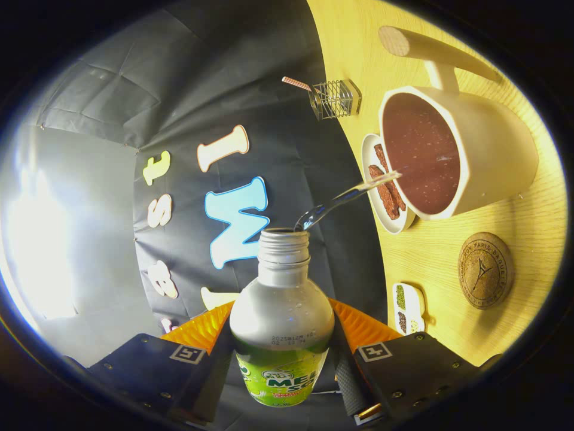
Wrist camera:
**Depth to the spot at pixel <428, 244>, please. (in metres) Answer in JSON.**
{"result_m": 0.222}

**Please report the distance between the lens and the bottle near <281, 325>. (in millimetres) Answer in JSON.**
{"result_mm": 84}

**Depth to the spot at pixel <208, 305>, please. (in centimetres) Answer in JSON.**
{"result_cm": 73.5}

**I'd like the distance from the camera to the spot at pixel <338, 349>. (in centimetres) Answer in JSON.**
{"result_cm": 7.9}

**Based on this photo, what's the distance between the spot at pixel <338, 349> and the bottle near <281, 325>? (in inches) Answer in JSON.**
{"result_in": 1.4}

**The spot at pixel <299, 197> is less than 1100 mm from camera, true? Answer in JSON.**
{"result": true}

